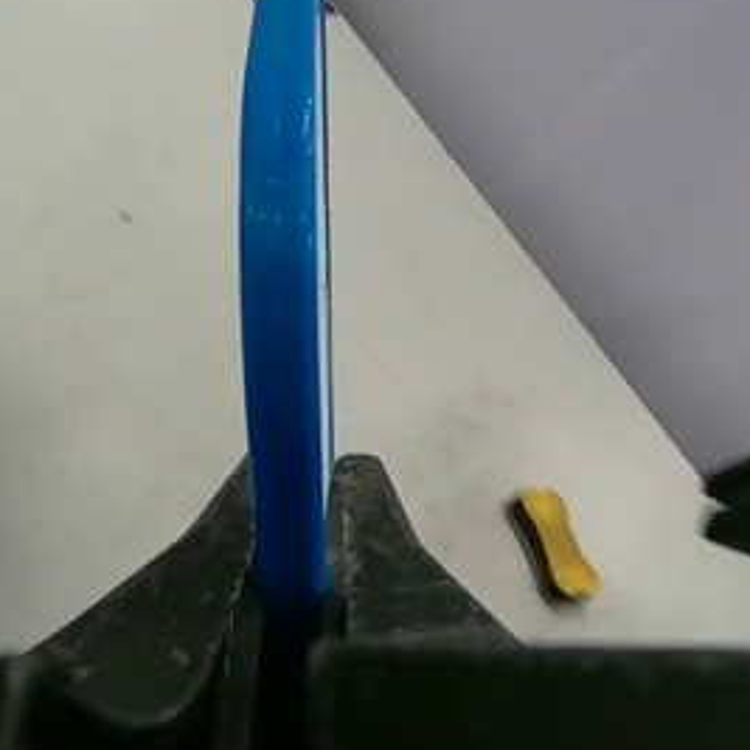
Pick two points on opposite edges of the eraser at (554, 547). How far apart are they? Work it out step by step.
True size ≈ 7.4 cm
Edges: (528, 490), (579, 602)
Apparent size = √((579 - 528)² + (602 - 490)²) = 123 px
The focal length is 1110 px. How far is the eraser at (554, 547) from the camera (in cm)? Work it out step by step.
Distance from the camera = focal length · true size / apparent size = 1110 · 7.4 / 123 = 66.8 cm
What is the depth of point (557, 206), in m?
0.945
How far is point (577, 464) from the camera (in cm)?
76.9
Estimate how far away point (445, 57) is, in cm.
97.5
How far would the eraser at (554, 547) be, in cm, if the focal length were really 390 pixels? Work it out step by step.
Distance from the camera = focal length · true size / apparent size = 390 · 7.4 / 123 = 23.5 cm
